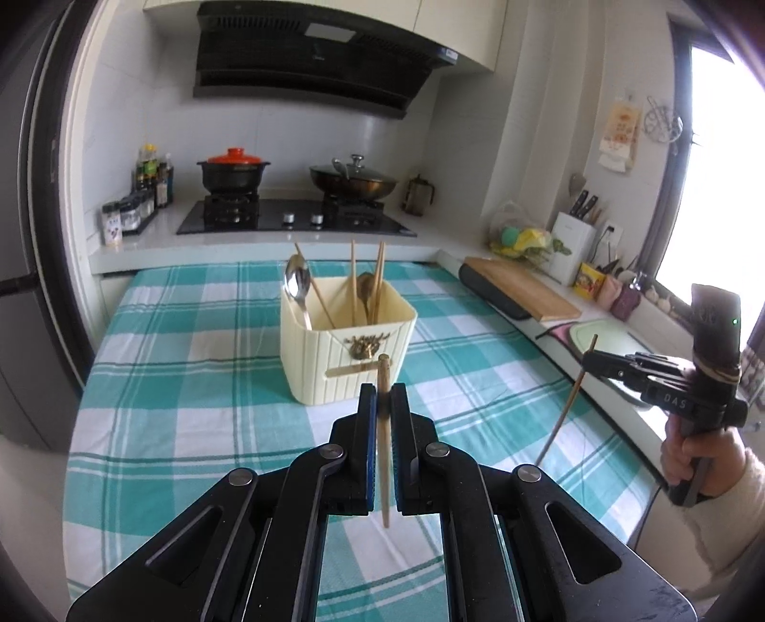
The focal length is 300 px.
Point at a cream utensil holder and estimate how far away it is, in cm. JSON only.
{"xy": [309, 353], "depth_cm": 32.8}
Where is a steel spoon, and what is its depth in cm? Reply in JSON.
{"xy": [296, 273], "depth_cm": 38.4}
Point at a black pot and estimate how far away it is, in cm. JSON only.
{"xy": [219, 178], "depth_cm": 72.9}
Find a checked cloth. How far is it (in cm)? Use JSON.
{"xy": [187, 398], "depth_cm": 32.6}
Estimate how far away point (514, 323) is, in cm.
66.8
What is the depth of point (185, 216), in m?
0.76
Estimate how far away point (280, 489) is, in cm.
6.6
